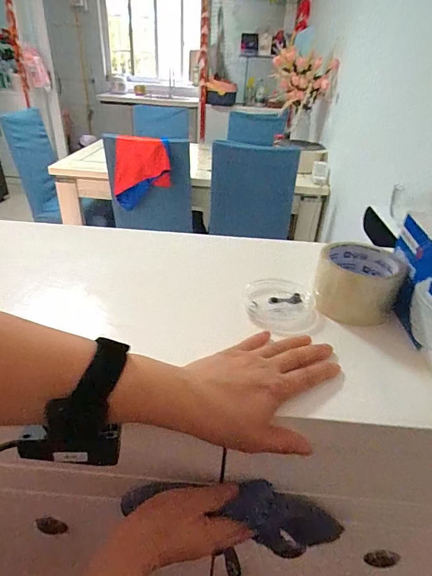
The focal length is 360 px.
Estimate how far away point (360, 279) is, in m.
0.38
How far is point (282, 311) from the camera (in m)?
0.40
